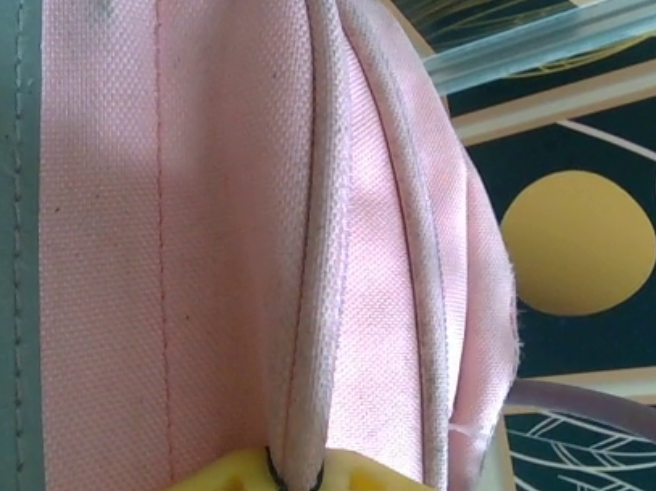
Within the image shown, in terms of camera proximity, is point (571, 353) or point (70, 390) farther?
point (571, 353)

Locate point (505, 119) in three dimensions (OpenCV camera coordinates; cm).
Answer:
(22.8, -16.2, 84.5)

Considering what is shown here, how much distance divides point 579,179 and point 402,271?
0.743 meters

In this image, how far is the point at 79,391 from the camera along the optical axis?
8.1 cm

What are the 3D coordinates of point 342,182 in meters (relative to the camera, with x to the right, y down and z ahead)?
(0.002, -0.009, 0.089)

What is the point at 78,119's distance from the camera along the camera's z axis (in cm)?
8.5

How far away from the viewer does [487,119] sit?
855 mm

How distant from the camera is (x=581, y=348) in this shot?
30.67 inches

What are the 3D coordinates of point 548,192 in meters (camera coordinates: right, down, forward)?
(0.273, -0.066, 0.814)

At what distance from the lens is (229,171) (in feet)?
0.303

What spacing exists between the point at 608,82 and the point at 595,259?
8.48 inches

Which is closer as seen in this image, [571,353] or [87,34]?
[87,34]

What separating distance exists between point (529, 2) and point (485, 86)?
13.0 centimetres

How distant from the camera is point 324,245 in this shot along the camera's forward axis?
0.086 m

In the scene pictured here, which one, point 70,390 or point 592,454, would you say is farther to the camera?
point 592,454

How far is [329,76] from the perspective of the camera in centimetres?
9.0

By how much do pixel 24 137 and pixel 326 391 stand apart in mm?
51

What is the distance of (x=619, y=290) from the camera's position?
76.9cm

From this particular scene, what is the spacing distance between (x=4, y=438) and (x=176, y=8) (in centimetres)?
6.4

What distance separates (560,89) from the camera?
2.687 feet

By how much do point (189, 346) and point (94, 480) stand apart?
2.2cm
